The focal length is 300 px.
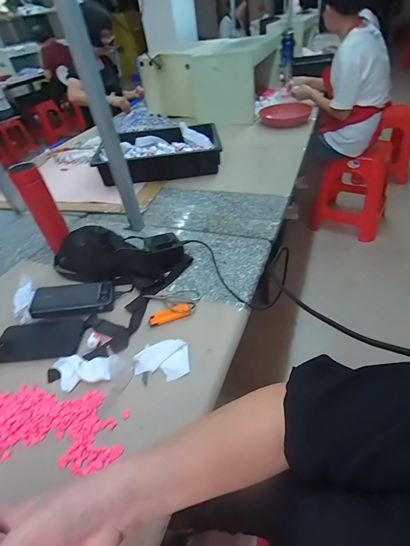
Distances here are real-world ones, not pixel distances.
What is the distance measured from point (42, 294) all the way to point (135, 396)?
1.016 feet

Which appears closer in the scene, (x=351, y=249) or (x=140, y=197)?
(x=140, y=197)

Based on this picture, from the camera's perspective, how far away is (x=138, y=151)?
114.8cm

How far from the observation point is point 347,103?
56.91 inches

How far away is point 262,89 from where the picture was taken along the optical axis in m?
1.890

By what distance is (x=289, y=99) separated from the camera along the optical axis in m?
1.708

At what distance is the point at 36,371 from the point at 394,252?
6.090 feet

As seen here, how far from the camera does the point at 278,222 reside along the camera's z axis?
797 millimetres

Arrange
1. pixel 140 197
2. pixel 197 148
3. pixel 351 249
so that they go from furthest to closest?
1. pixel 351 249
2. pixel 197 148
3. pixel 140 197

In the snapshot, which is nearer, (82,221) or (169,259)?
(169,259)

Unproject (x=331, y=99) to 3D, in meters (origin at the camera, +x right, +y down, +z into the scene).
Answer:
(0.642, -0.880, 1.497)

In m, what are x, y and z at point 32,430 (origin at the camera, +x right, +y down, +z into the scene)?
(-0.252, 0.231, 0.443)

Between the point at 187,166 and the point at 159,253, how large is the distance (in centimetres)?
48.5

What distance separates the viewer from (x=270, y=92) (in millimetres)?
1882

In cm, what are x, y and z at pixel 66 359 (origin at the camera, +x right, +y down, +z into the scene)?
(-24.2, 15.2, 52.9)

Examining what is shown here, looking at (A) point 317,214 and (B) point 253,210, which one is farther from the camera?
(A) point 317,214

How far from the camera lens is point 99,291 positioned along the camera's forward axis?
24.50 inches

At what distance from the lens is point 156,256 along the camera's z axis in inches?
26.09

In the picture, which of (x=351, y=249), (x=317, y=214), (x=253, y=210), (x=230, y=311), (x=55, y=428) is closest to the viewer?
(x=55, y=428)

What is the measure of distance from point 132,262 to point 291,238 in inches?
55.88

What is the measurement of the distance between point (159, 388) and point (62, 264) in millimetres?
433

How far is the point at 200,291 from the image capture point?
0.625 m

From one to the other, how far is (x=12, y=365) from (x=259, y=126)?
132.7 cm
